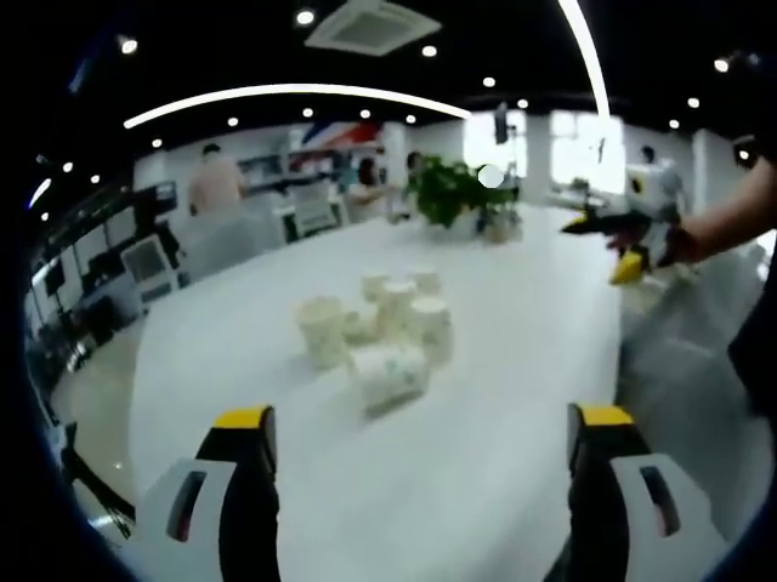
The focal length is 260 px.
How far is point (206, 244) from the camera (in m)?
0.791
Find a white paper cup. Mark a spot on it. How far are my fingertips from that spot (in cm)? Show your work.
Where the fingertips would meet: at (410, 397), depth ≈ 12.4 cm
White paper cup: at (319, 318), depth ≈ 32.4 cm
Forward = object depth − fingertip depth = 32.4 − 12.4 = 20.0 cm
Right of the fingertips ≈ -12.3 cm
Down from the fingertips ≈ -2.4 cm
Straight-line distance = √(forward² + right² + down²) = √(20.0² + (-12.3)² + (-2.4)²) = 23.6 cm
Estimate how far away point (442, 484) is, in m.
0.196
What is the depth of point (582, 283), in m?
0.548
